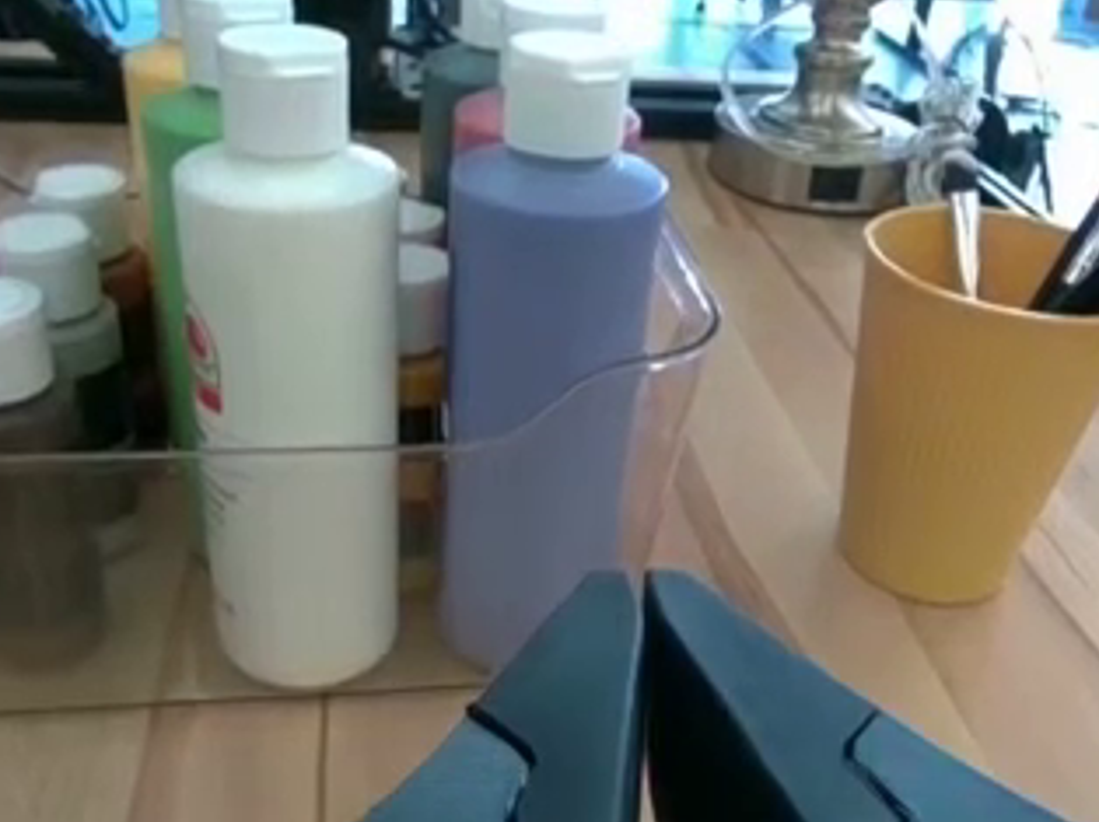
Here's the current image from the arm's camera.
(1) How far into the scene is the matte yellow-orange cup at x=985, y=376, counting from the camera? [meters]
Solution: It's roughly 0.302 m from the lens.
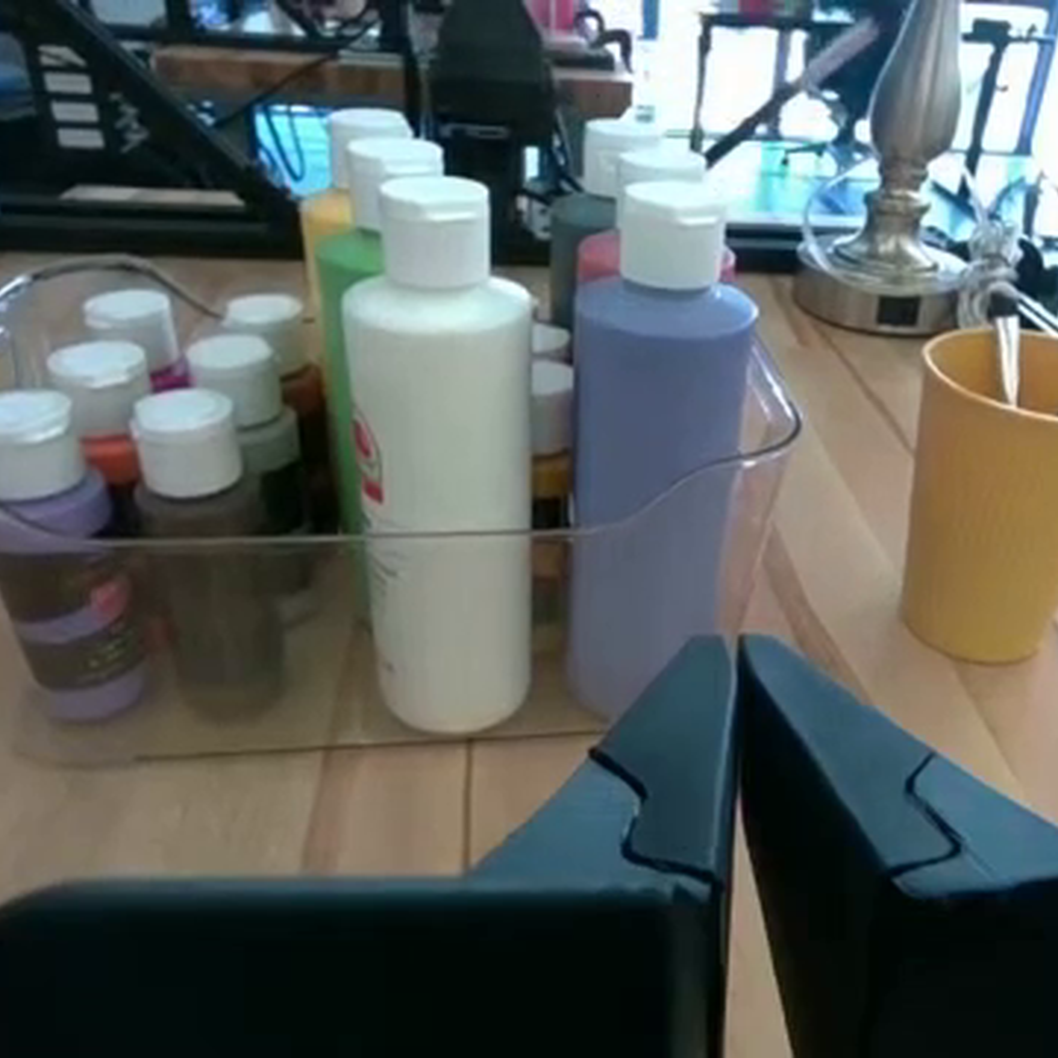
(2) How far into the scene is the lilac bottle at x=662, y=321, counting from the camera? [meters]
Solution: It's roughly 0.243 m from the lens.
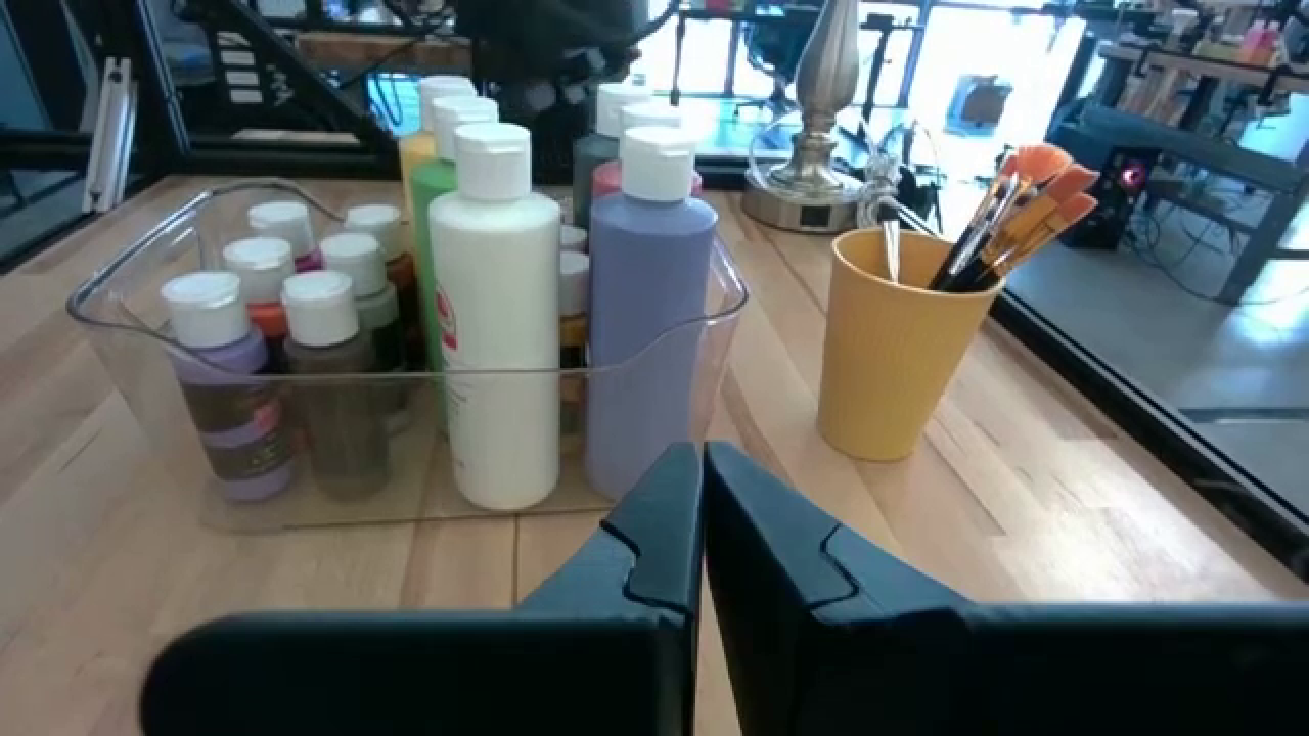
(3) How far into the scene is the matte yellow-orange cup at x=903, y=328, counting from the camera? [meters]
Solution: It's roughly 0.302 m from the lens.
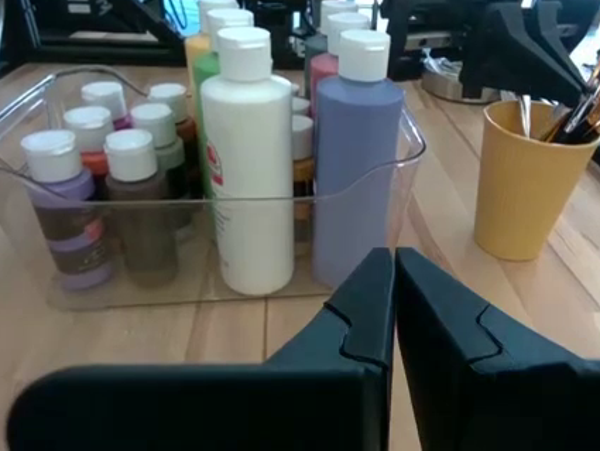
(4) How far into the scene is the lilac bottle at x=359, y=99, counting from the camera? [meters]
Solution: It's roughly 0.241 m from the lens.
